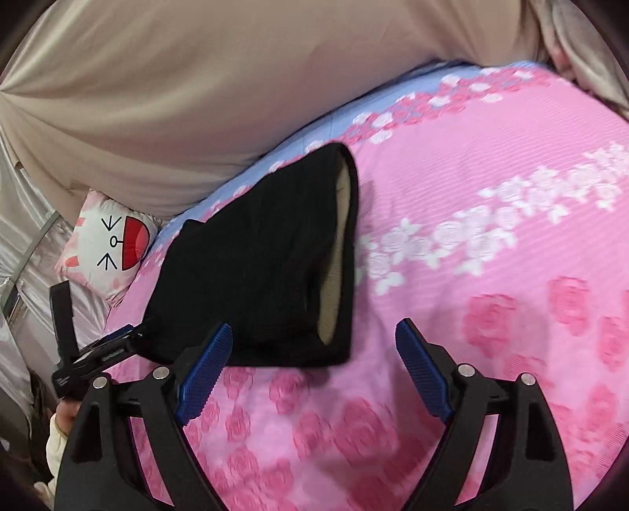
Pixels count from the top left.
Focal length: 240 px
What's the extra depth of the spot at (192, 188) beyond the spot at (382, 306)? (in centimeters) Format: JSON
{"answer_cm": 43.2}
Depth estimate for the spot at (252, 179), please. (in centimeters) Format: JSON
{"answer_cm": 48.5}
Give the 3D distance separating the spot at (382, 306) and the spot at (252, 179). (in centimeters) Format: JSON
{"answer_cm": 42.4}
Say which is more distant from the camera: the spot at (366, 83) or the spot at (365, 158). Format: JSON
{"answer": "spot at (366, 83)"}
Checking: how far is the spot at (380, 343) from my camera right now? (in centimeters) Format: JSON
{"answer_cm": 13.5}
Tell me the distance from the camera to the spot at (288, 418). (in centimeters) Format: JSON
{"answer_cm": 13.2}
How far from the spot at (192, 188) is the spot at (365, 158)? (in centimeters) Format: JSON
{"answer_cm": 49.6}
